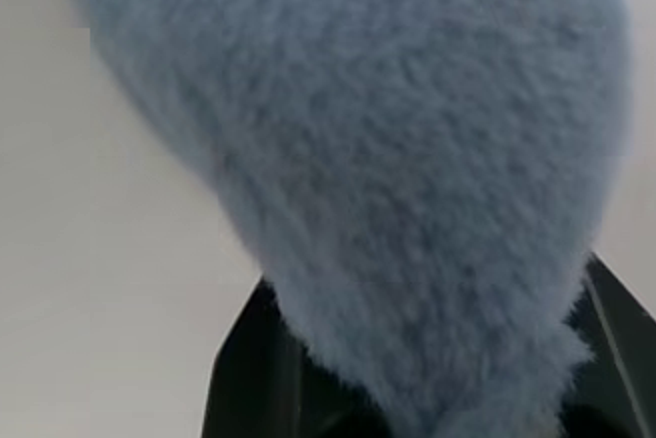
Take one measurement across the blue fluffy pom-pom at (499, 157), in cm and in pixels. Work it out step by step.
True size ≈ 3.7 cm
Edges: (260, 271), (631, 96)
Apparent size = √((631 - 260)² + (271 - 96)²) = 410 px
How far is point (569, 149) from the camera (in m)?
0.064
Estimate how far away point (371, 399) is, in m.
0.061
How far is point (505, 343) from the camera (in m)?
0.061
